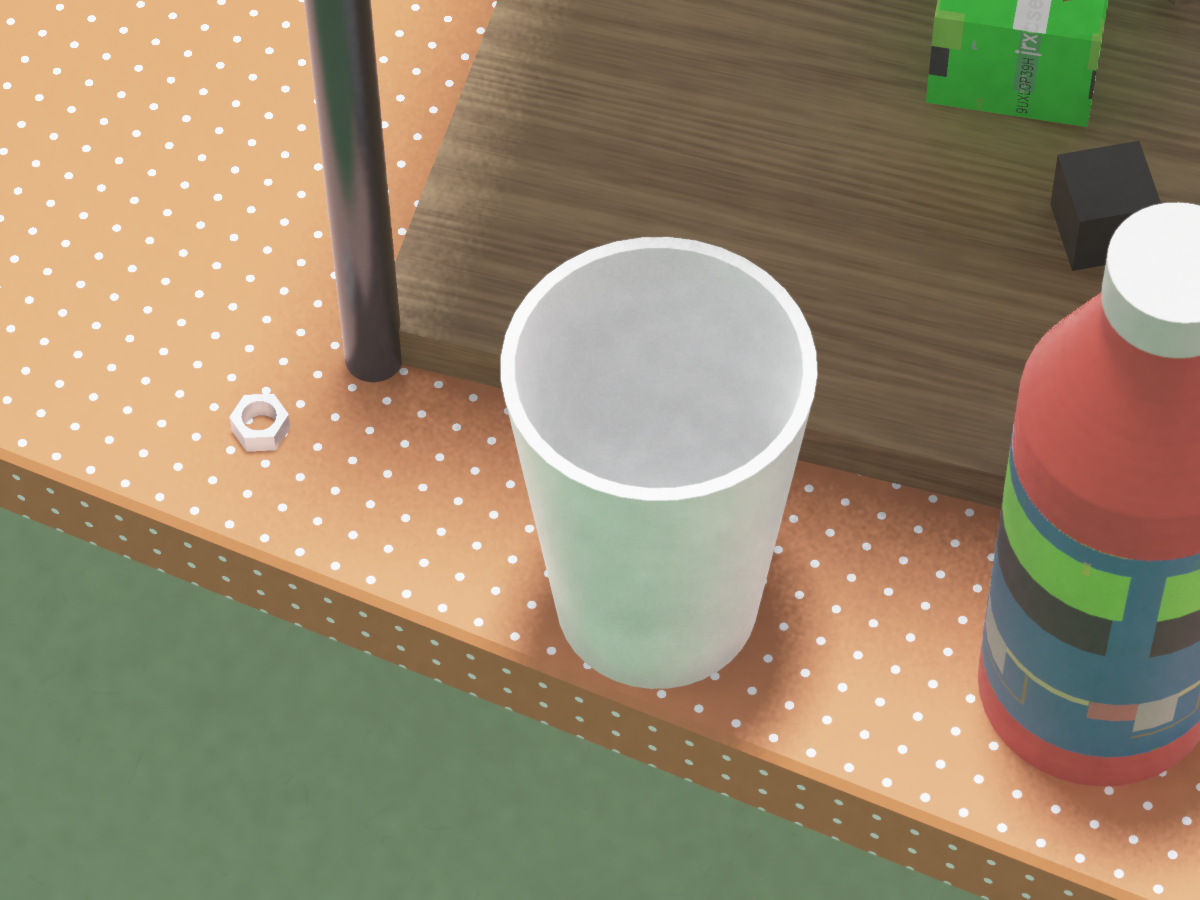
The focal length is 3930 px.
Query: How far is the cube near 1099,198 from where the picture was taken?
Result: 98.6 cm
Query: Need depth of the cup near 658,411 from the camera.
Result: 94.2 cm
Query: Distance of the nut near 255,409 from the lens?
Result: 99.4 cm
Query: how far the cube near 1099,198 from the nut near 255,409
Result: 21.9 cm
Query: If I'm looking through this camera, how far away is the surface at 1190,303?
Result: 79.9 cm
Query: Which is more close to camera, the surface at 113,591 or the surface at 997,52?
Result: the surface at 997,52
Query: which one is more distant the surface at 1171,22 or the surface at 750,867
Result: the surface at 750,867
